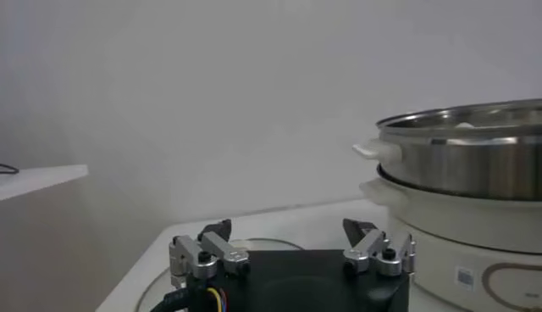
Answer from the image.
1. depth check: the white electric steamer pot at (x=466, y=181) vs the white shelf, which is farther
Of the white electric steamer pot at (x=466, y=181) and the white shelf, the one farther from the camera is the white shelf.
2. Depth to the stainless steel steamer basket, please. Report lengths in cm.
The camera is separated from the stainless steel steamer basket by 25.6 centimeters.
